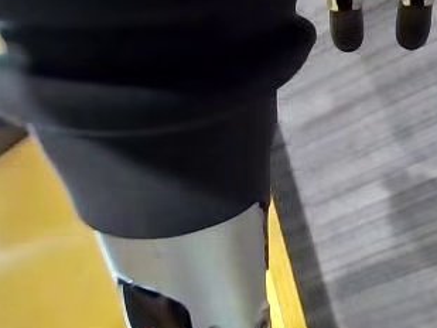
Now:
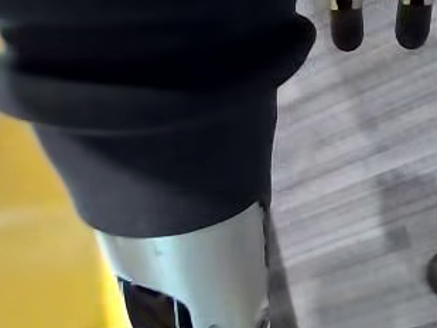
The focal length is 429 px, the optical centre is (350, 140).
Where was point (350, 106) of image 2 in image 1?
[384, 116]
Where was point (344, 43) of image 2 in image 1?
on the gripper
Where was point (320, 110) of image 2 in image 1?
[354, 121]
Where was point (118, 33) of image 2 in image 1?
on the gripper
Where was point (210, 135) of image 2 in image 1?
on the gripper
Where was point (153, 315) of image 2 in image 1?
on the gripper
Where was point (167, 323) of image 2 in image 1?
on the gripper
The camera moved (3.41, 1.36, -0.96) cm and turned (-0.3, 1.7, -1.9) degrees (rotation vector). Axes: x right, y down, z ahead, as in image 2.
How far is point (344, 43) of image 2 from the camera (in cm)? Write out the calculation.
Same point in image 1: it moves with the camera, so can't triangulate
Estimated depth ≈ 20.4 cm
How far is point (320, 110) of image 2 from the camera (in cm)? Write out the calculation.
Same point in image 1: (354, 121)
Lens distortion: small
Without the rotation = (354, 121) rotated by (0.3, -1.7, 1.9) degrees = (342, 119)
Disparity in x = 342 - 320 = 22 px
Pixels from centre = 342 - 350 = -8 px
Depth = (focal length × move right - pixels from centre × move ahead) / disparity = (429 × 3.41 - (-8) × (-0.96)) / 22 = (1462.89 - 7.68) / 22 = 1455.21 / 22 = 66.1 cm
